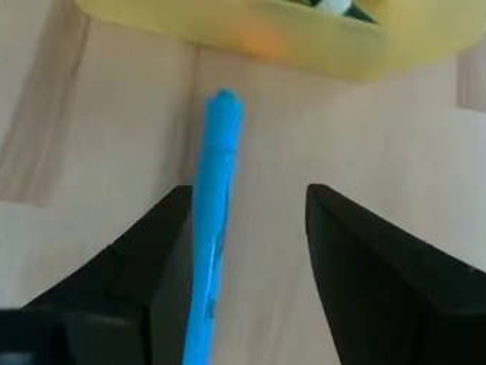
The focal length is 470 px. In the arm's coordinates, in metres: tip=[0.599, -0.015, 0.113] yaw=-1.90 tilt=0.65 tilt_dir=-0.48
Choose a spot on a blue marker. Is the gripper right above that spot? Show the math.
Blue marker: pixel (224, 105)
Where the gripper would land: (213, 240)
Offset right in the image: about 0.005 m
Offset up in the image: about 0.062 m
Image right, in the arm's axes = (cos(yaw), sin(yaw)) = (cos(-1.90), sin(-1.90)) = (-0.323, -0.946)
Image up, in the arm's axes = (-sin(yaw), cos(yaw)) = (0.946, -0.323)
Move = offset right * image right + offset up * image up = 0.005 * (-0.323, -0.946) + 0.062 * (0.946, -0.323) = (0.057, -0.025) m
Goal = tip + move = (0.599, -0.015) + (0.057, -0.025) = (0.656, -0.040) m
Distance to move = sqrt(0.057^2 + (-0.025)^2) = 0.062 m
Lined up (within 0.02 m)? 0.062 >= 0.02, so no
